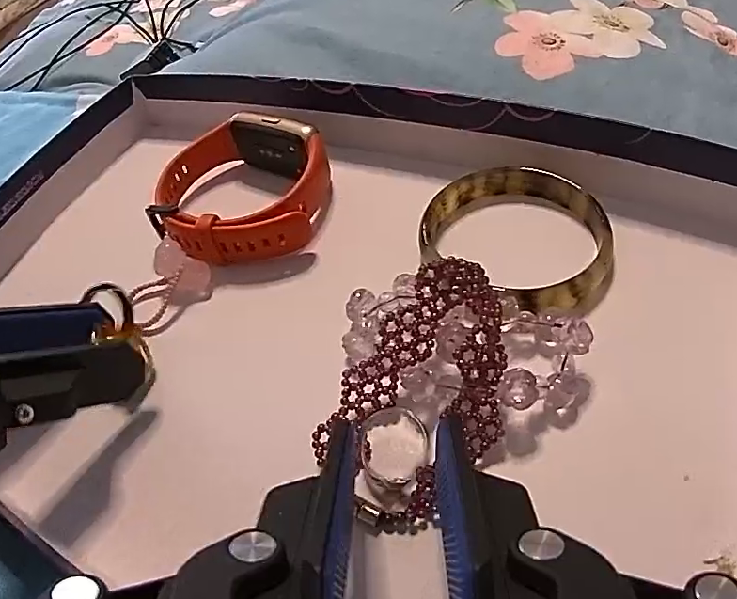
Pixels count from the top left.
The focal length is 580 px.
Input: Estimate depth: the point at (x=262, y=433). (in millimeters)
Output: About 153 mm.
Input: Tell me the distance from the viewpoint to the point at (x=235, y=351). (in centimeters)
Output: Roughly 17 cm.
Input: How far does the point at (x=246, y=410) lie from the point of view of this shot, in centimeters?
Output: It's 16 cm away.
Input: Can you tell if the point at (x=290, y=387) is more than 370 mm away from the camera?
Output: No.
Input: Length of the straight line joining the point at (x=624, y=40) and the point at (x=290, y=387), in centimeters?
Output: approx 38 cm
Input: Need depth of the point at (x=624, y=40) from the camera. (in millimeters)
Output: Estimated at 382 mm.
